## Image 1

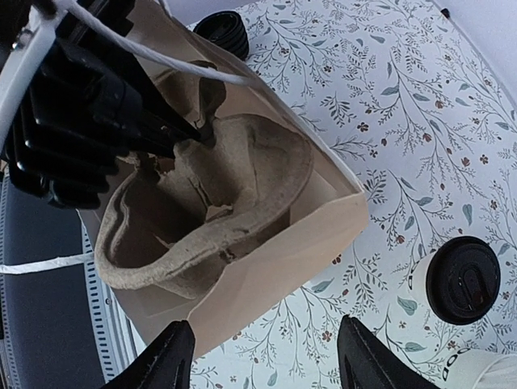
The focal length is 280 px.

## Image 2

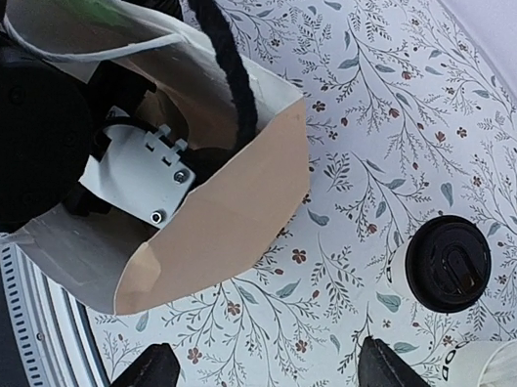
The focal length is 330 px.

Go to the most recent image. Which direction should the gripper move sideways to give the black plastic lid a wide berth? left
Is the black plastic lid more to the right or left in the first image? right
